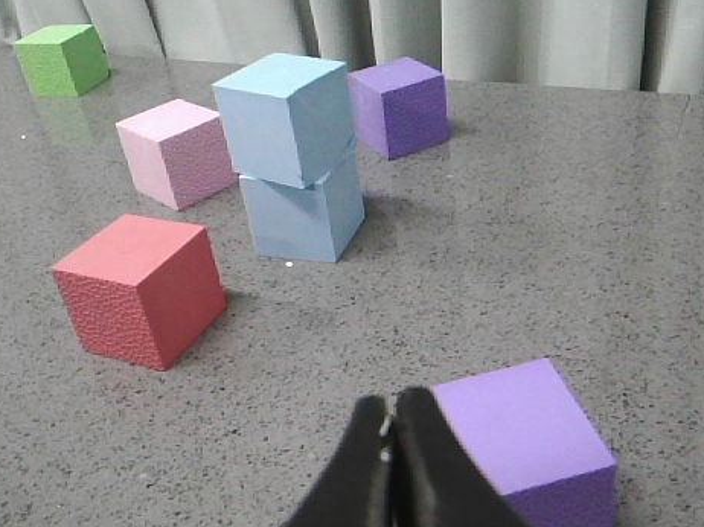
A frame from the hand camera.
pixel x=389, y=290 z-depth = 18.5 inches.
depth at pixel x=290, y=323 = 17.9 inches.
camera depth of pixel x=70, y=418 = 16.1 inches.
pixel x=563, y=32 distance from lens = 27.5 inches.
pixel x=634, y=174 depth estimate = 21.8 inches.
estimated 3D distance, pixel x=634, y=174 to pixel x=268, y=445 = 13.7 inches.
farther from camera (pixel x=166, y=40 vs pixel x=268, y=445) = Pixel x=166, y=40.
